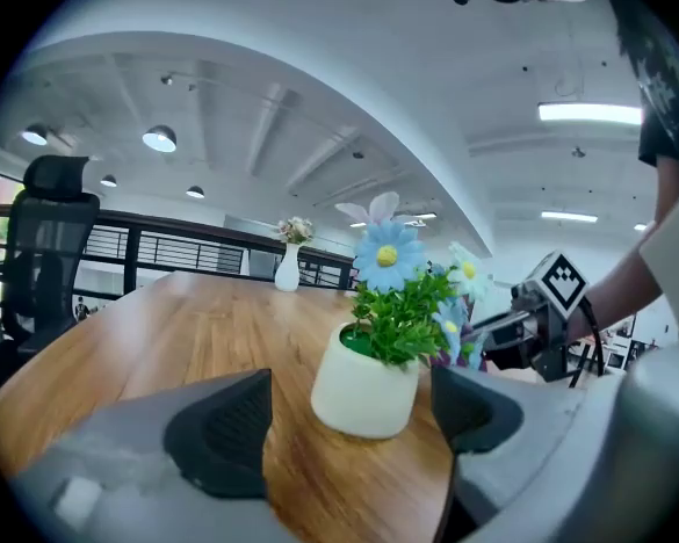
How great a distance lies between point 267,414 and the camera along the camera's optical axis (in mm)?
67

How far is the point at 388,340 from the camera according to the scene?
11.6 cm

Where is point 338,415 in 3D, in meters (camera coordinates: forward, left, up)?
(0.118, 0.002, -0.119)

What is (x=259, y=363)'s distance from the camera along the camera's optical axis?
0.20 meters

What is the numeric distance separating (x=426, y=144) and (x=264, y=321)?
2300 mm

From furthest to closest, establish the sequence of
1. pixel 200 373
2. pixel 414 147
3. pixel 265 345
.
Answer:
pixel 414 147, pixel 265 345, pixel 200 373

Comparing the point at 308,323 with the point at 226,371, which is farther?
the point at 308,323

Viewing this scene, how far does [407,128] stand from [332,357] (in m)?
2.10

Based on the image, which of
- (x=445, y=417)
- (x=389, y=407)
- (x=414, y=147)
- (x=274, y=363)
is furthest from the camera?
(x=414, y=147)

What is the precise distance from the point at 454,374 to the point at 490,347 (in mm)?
177

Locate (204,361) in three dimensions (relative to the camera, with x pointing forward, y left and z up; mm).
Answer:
(170, 166, -108)

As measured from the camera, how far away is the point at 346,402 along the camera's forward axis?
11.8cm

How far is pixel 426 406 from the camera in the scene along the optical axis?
6.31 inches

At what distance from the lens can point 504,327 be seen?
155mm

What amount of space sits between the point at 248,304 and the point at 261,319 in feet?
0.37

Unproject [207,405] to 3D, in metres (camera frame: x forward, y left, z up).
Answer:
(0.038, 0.041, -0.041)

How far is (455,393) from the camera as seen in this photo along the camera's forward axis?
56mm

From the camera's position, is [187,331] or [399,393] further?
[187,331]

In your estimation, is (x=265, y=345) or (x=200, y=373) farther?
(x=265, y=345)

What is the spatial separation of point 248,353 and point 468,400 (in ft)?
0.83

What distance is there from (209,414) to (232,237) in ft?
3.10

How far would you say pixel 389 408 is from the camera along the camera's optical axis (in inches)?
4.50

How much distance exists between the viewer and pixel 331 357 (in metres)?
0.13
